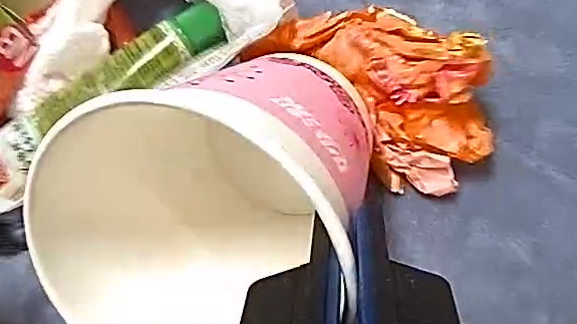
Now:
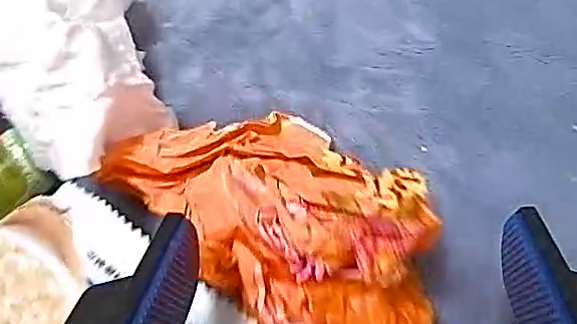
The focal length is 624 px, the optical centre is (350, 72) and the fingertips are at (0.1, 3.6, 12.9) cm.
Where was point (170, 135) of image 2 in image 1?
[298, 23]
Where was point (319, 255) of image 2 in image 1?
[412, 85]
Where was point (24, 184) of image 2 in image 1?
[178, 59]
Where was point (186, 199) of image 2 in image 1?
[317, 58]
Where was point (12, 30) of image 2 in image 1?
out of view
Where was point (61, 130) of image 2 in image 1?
out of view
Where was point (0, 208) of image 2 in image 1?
[155, 78]
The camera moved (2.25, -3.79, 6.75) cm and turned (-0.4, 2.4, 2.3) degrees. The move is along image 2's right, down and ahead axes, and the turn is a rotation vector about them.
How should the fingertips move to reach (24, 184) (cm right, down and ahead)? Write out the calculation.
Match in image 1: (178, 59)
Lens distortion: too large to triangulate
Estimated depth ≈ 17.6 cm
Right of the camera ≈ -10.3 cm
Down from the camera ≈ 3.5 cm
Offset = (right, down, depth) − fingertips = (-10.3, 3.5, 17.6) − (0.1, 3.6, 12.9) = (-10.4, -0.1, 4.7) cm
Between the fingers? no
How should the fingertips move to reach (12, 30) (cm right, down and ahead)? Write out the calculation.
Match in image 1: out of view, so can't triangulate
Estimated depth ≈ 14.4 cm
Right of the camera ≈ -8.7 cm
Down from the camera ≈ -1.1 cm
Offset = (right, down, depth) − fingertips = (-8.7, -1.1, 14.4) − (0.1, 3.6, 12.9) = (-8.8, -4.7, 1.5) cm
Between the fingers? no
